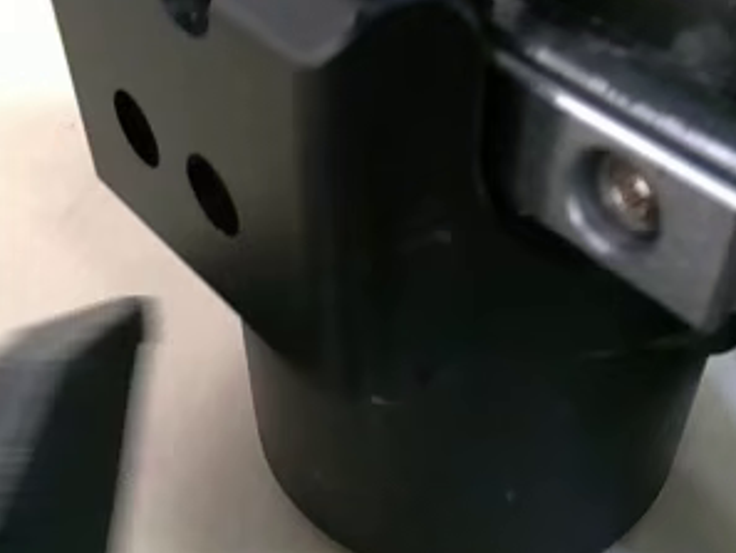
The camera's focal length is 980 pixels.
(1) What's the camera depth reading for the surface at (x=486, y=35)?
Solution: I'd estimate 0.056 metres.
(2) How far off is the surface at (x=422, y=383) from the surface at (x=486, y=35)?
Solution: About 0.024 metres apart.
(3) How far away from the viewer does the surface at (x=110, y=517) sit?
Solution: The depth is 0.080 metres.
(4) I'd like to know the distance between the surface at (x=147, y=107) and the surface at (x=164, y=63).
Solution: About 0.006 metres.
